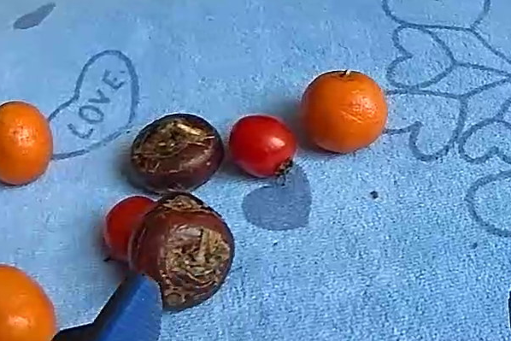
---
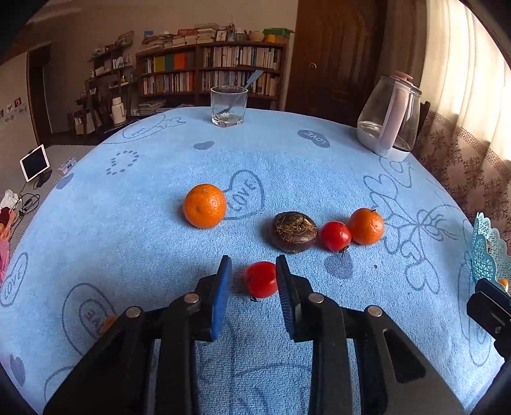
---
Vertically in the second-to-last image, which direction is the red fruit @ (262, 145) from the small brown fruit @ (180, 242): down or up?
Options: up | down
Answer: up
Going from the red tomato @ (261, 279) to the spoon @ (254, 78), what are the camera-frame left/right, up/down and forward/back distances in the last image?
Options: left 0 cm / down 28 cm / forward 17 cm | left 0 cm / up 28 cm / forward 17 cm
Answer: left 0 cm / up 28 cm / forward 17 cm
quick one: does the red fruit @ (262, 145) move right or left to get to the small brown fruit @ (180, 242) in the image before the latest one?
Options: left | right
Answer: left
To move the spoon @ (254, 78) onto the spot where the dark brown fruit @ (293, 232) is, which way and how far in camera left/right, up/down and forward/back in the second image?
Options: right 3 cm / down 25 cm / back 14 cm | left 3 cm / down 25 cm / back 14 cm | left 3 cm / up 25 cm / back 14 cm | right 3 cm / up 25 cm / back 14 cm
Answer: right 3 cm / down 25 cm / back 14 cm
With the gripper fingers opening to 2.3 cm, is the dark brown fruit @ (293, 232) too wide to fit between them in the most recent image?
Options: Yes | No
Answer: Yes
